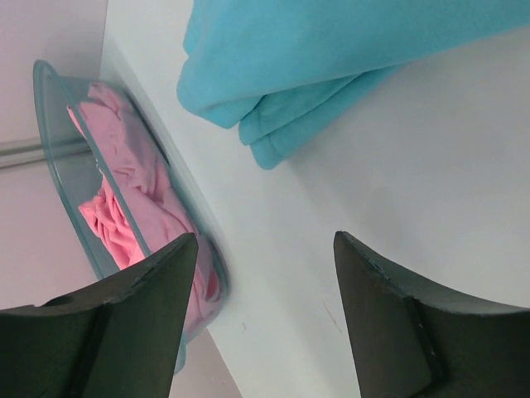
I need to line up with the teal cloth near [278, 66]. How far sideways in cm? Seen from the wrist camera, the teal cloth is offset from the fingertips by 0.7 centimeters to the right.
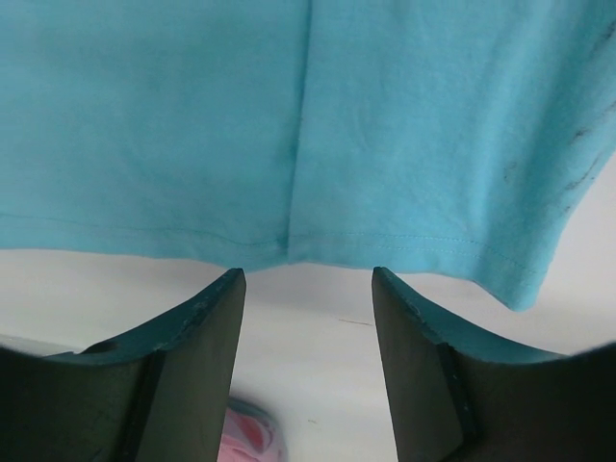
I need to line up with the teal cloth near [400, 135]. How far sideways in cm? Seen from the wrist camera, the teal cloth is offset from the fingertips by 3.6 centimeters to the right.
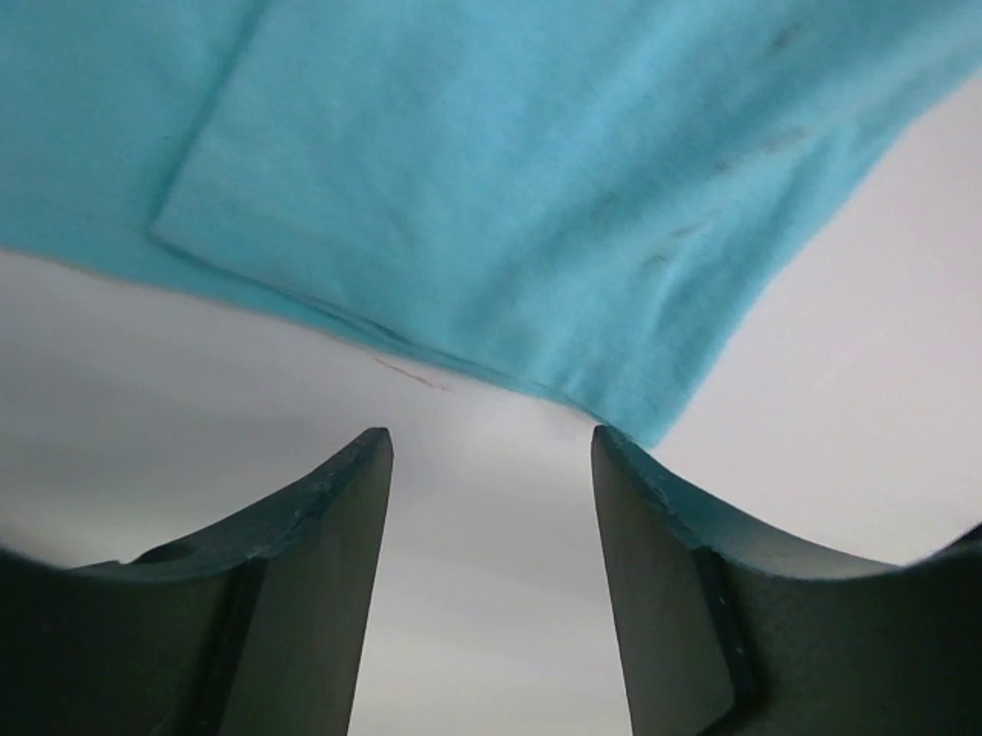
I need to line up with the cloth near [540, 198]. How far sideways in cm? Seen from the wrist camera, the cloth is offset from the fingertips by 1.3 centimeters to the right.
